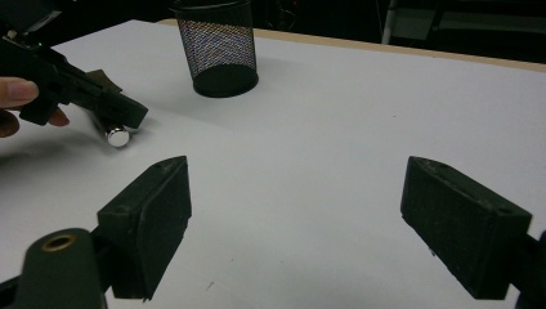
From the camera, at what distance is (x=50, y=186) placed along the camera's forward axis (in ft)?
0.76

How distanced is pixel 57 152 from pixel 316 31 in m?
1.99

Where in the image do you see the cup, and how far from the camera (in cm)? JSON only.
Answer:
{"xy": [219, 44], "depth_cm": 28.9}

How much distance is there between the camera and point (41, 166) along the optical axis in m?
0.25

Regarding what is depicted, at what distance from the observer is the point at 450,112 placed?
0.916ft

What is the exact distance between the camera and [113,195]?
0.722ft

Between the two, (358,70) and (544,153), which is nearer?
(544,153)

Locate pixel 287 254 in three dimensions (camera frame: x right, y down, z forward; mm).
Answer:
(10, 63, 175)

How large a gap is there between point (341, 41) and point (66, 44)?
498 millimetres

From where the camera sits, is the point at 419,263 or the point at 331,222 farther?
the point at 331,222

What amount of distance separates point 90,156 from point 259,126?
160mm

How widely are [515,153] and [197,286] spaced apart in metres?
0.27

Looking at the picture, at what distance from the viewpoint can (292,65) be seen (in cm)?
38.5

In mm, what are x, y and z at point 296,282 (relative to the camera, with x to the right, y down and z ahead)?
(14, 74, 161)

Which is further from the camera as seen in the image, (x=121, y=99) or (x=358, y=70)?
(x=358, y=70)

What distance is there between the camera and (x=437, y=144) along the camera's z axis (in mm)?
244

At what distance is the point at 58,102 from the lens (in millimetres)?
218

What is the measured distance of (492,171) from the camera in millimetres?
216
